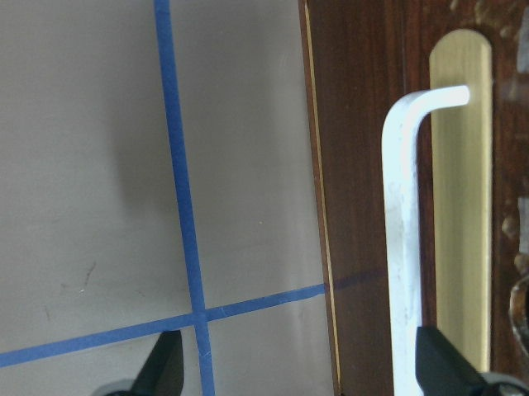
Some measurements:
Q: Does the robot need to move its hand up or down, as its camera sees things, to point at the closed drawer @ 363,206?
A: Up, in its own frame.
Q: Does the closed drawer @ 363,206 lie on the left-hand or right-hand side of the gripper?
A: Right, judging by the image.
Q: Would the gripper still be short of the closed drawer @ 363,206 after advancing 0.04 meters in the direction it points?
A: Yes.
